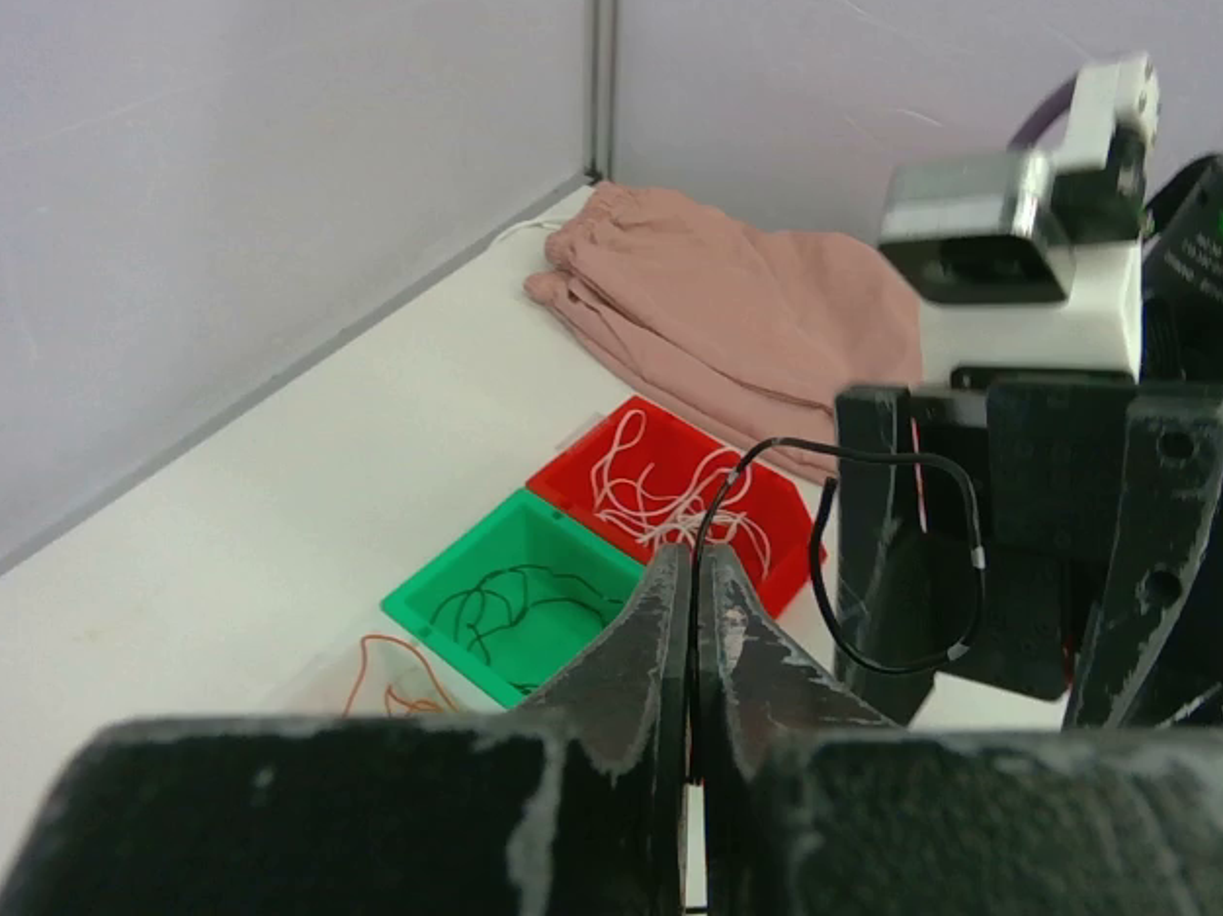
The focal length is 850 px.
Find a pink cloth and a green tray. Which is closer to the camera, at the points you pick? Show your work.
Pink cloth: pixel (743, 319), depth ≈ 78.9 cm
Green tray: pixel (536, 627), depth ≈ 56.9 cm
Compare the depths: 56.9 < 78.9
Answer: green tray
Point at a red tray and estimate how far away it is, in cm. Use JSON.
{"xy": [673, 446], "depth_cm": 61.2}
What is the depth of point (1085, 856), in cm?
3.0
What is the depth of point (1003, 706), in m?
0.57
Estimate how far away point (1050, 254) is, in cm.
19.1
